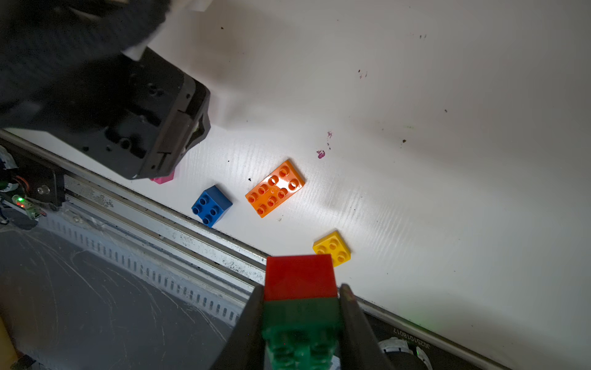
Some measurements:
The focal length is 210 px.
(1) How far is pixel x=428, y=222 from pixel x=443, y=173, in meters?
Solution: 0.050 meters
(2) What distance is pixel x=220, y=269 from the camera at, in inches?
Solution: 11.4 inches
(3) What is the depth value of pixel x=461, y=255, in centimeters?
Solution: 21.9 centimeters
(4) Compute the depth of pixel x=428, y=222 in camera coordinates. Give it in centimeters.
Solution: 21.7 centimeters
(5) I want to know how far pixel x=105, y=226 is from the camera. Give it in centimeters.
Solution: 30.4 centimeters
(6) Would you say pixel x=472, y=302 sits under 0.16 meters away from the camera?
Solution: no
